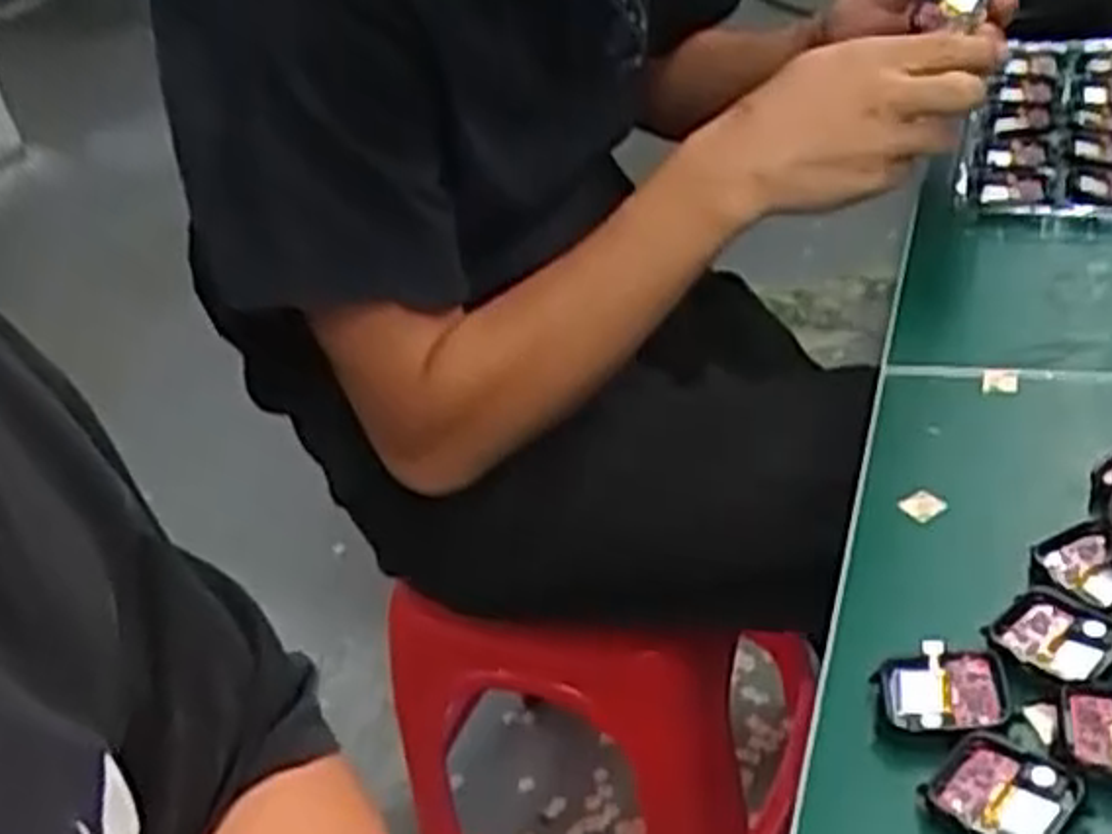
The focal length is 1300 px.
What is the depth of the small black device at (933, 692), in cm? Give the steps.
Endpoints: (877, 686), (1006, 686)
Physical size ~ 4.5 cm
Size in the image = 1006 - 877 = 129 px
Distance = focal length * physical size / size in the image = 1300 * 4.5 / 129 = 45.3 cm
